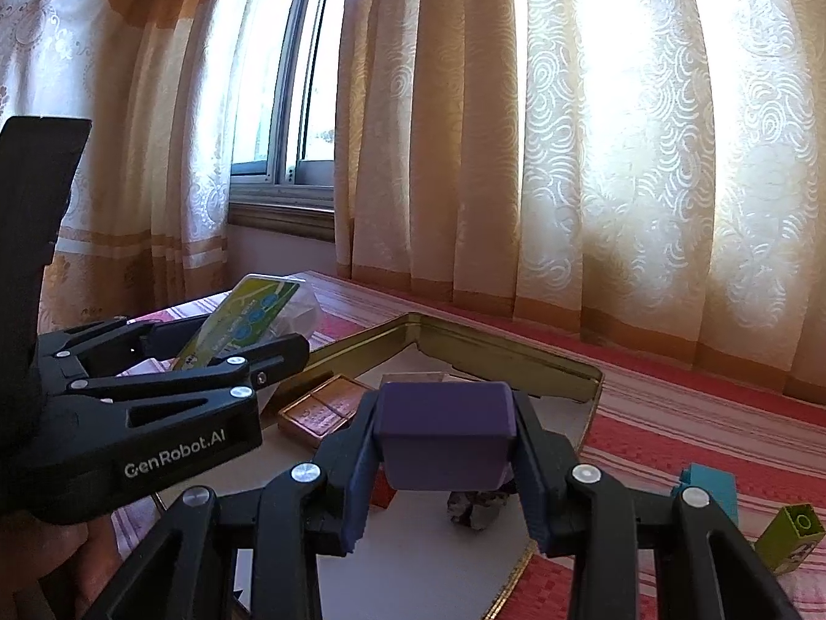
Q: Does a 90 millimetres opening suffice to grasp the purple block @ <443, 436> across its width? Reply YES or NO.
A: YES
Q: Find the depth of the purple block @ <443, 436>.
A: 9.4 centimetres
